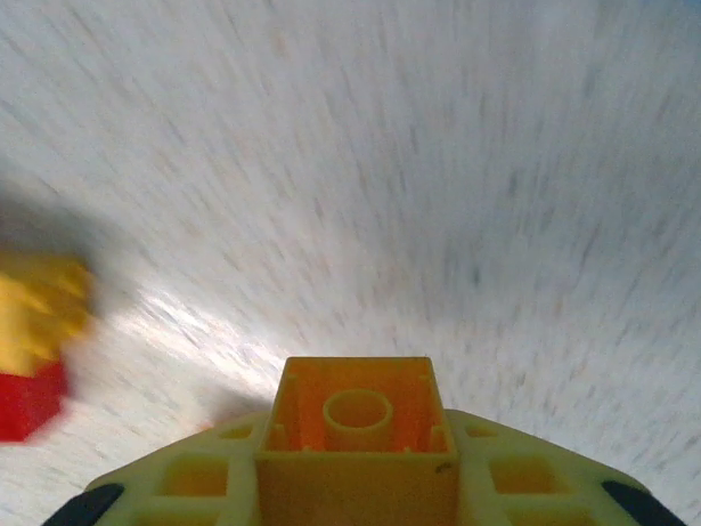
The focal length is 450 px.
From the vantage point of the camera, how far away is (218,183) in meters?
0.150

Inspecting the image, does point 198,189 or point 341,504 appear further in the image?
point 198,189

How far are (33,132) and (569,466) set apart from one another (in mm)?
182

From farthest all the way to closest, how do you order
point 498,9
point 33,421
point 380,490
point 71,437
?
point 71,437 → point 33,421 → point 498,9 → point 380,490

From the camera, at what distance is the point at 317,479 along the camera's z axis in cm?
6.6

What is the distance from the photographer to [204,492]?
2.65 inches

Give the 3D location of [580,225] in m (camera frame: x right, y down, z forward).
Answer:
(0.074, -0.012, 0.142)

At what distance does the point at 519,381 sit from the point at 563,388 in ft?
0.051

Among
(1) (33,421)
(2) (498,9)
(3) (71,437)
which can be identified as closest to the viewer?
(2) (498,9)

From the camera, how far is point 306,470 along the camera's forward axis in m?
0.067

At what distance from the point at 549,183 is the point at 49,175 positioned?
0.554ft

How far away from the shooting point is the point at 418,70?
137 mm

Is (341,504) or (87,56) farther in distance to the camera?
(87,56)

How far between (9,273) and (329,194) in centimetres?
10.2

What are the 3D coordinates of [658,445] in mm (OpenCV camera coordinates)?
(110, 65, 156)

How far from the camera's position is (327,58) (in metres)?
0.139

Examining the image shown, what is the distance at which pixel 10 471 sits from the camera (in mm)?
183

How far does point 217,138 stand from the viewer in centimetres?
14.7

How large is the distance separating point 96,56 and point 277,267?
9.0 centimetres

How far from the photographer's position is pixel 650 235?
14.1cm

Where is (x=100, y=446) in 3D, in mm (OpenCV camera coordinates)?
(-100, 74, 177)

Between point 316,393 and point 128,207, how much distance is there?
105 mm
